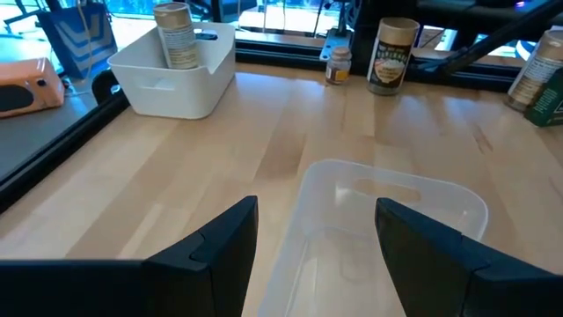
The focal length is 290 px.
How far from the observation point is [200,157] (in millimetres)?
365

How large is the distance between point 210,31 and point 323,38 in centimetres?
26.8

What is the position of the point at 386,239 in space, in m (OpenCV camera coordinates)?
(0.034, 0.026, 0.095)

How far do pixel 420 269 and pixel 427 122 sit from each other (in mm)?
407

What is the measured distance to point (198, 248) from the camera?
6.5 cm

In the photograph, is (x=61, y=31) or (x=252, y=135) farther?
(x=61, y=31)

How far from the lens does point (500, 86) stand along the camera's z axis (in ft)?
1.632

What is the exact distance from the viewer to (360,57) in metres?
0.526

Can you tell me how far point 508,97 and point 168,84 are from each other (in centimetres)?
53.7

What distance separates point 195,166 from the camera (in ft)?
1.153

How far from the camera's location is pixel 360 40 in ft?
1.672

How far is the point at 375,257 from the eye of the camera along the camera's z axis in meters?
0.265

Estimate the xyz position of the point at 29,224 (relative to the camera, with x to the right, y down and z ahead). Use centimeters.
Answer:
(-25.9, 6.3, 28.6)

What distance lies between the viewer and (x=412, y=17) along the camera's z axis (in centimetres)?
49.2

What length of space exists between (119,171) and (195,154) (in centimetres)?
9.2

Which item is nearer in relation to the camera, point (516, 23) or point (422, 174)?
point (422, 174)

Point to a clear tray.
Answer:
[351, 251]
